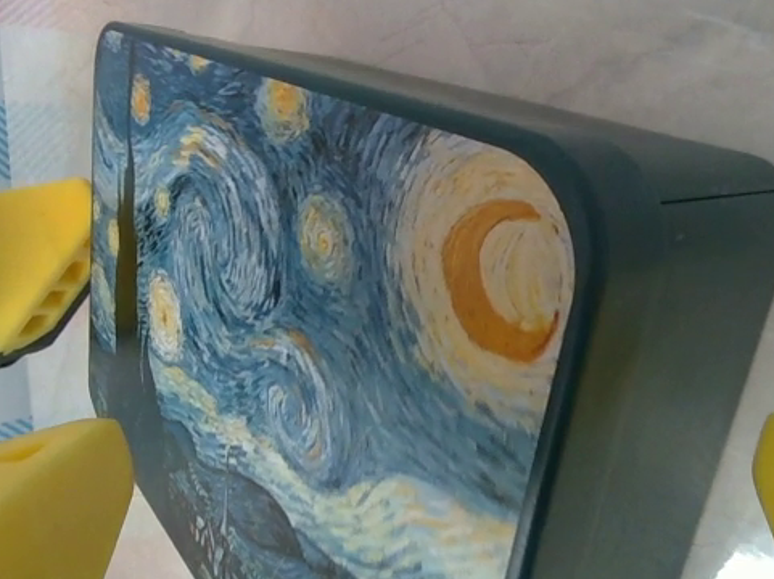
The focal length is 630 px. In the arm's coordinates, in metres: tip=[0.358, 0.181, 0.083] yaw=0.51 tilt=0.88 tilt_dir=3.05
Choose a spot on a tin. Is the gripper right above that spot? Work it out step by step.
Tin: at (341, 306)
Going straight down, the gripper lands at: (440, 449)
Error right in the image ≈ -0.017 m
Error up in the image ≈ 0.020 m
Image right, in the arm's axes = (cos(yaw), sin(yaw)) = (cos(0.51), sin(0.51)) = (0.873, 0.488)
Image up, in the arm's axes = (-sin(yaw), cos(yaw)) = (-0.488, 0.873)
Move = error right × image right + error up × image up = -0.017 × (0.873, 0.488) + 0.020 × (-0.488, 0.873) = (-0.025, 0.009) m
New position = tip + move = (0.358, 0.181) + (-0.025, 0.009) = (0.333, 0.190) m
Distance to move = √((-0.025)² + 0.009²) = 0.027 m
Lined up (within 0.02 m)? 0.027 ≥ 0.02, so no
